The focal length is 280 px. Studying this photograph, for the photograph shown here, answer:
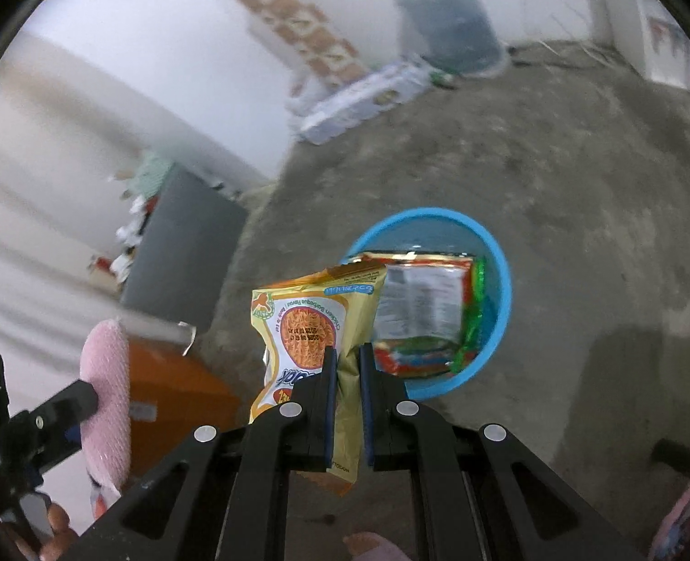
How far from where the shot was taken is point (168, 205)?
2.735 ft

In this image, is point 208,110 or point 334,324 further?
point 208,110

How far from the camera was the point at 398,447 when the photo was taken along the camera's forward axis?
0.206 ft

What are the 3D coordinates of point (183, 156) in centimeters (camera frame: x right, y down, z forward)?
(-62.9, -48.8, 88.2)

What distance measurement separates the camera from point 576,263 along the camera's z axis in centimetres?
36.6

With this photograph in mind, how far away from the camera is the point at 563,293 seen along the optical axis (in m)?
0.368

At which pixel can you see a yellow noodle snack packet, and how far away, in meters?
[315,327], 0.123 meters

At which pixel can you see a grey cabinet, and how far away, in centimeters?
(185, 256), 90.8 centimeters

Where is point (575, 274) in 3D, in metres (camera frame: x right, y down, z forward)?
(0.397, -0.014, 0.362)

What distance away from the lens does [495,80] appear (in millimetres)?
587

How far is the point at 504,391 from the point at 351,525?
42.6 cm

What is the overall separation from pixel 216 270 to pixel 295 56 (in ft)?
3.470

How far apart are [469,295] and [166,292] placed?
0.966 metres

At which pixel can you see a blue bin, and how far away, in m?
[499,279], 0.241 m

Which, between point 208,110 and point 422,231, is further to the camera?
point 208,110

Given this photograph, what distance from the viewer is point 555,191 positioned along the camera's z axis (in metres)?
0.421

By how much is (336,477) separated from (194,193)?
1.062m

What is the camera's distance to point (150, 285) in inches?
32.05

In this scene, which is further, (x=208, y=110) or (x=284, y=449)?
(x=208, y=110)

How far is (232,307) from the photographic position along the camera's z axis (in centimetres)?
96.4
